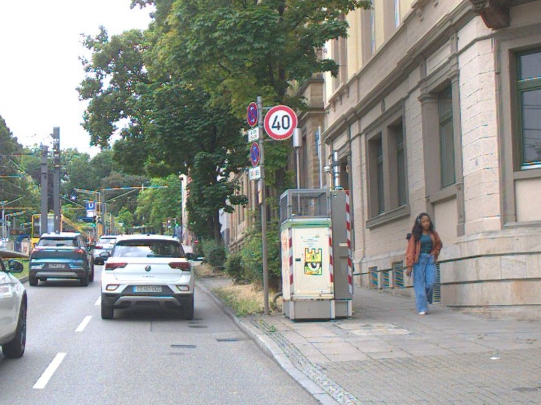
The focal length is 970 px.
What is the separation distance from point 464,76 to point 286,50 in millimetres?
3123

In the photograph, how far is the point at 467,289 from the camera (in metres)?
16.7

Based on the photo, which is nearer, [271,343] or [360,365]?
[360,365]

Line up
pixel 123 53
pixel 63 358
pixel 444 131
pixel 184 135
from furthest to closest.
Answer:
pixel 123 53 → pixel 184 135 → pixel 444 131 → pixel 63 358

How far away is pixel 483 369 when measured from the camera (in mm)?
10865

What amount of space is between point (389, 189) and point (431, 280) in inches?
235

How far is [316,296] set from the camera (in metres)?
15.8

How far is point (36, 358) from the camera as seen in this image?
491 inches

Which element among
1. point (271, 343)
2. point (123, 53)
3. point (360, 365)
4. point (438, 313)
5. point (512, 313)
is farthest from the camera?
point (123, 53)

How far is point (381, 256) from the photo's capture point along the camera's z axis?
2339cm

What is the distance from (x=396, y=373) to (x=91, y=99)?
29883 millimetres

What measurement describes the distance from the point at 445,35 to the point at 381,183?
7.12 metres

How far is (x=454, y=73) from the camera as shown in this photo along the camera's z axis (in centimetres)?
1743

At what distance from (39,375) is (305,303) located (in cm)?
634

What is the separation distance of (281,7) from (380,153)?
7183 millimetres

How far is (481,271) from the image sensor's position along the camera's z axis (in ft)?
52.2

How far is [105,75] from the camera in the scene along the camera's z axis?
3869 centimetres

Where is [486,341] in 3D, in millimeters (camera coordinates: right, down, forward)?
(2829, 1760, 13131)

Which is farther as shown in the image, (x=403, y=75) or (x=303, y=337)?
(x=403, y=75)

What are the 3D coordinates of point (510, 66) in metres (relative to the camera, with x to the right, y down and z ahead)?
(3.79, -2.07, 16.01)

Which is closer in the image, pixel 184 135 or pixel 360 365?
pixel 360 365

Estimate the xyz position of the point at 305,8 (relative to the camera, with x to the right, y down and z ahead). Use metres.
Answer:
(0.66, -3.50, 18.54)

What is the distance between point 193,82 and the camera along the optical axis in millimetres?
19110
